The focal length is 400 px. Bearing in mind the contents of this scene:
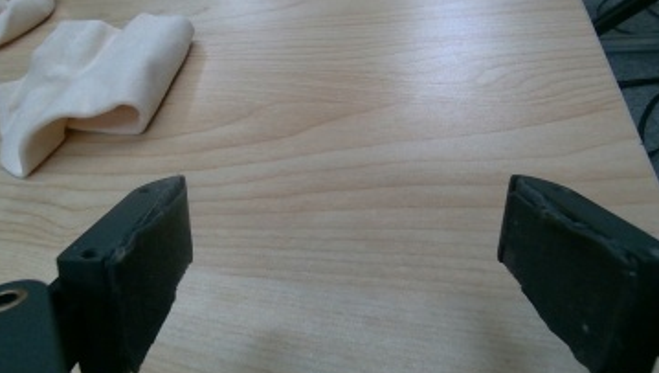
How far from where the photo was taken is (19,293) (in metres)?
0.061

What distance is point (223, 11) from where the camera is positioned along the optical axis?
0.810 ft

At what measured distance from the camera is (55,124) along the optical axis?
17.8cm

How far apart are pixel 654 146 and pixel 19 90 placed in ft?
3.897

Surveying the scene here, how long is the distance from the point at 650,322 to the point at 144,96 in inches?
7.32

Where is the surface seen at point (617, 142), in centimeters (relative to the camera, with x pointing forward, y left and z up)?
(14.5, -10.2, 1.6)

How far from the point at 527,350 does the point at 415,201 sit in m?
0.055

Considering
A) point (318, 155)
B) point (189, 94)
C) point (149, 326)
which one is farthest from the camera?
point (189, 94)

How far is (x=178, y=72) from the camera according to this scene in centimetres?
21.0

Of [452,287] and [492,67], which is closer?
[452,287]

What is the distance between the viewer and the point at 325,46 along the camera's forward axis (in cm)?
20.6

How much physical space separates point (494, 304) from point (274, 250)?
6.9cm

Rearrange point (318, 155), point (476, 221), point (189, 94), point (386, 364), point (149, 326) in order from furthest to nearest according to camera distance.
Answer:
point (189, 94) → point (318, 155) → point (476, 221) → point (386, 364) → point (149, 326)

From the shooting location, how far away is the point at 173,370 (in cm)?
11.4

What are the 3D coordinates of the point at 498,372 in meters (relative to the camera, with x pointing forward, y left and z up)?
(0.105, -0.043, -0.048)

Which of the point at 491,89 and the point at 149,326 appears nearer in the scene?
the point at 149,326

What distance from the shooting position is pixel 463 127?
0.158 meters

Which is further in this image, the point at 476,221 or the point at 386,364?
the point at 476,221

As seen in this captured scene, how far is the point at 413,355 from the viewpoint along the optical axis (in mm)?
110

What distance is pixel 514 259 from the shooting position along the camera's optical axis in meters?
0.091

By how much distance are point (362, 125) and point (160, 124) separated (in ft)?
0.315

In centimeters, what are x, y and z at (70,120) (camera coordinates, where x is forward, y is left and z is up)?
(18.8, 12.6, 3.2)

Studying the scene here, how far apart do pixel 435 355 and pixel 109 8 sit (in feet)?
1.005
